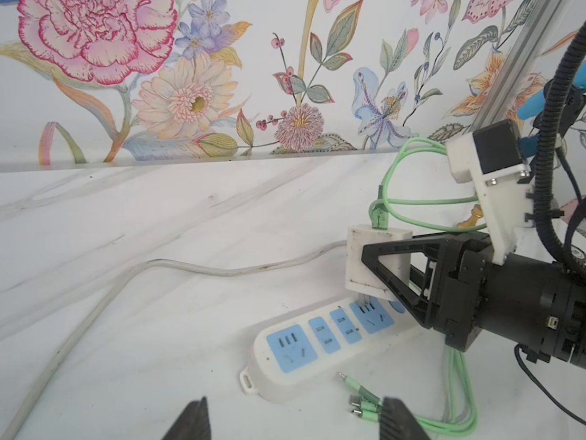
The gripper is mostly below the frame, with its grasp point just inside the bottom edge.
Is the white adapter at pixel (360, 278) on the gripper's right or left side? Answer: Right
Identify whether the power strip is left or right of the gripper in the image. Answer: Right
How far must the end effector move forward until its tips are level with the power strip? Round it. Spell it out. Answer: Sixteen centimetres
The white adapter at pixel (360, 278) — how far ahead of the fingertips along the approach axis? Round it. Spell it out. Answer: Twenty centimetres
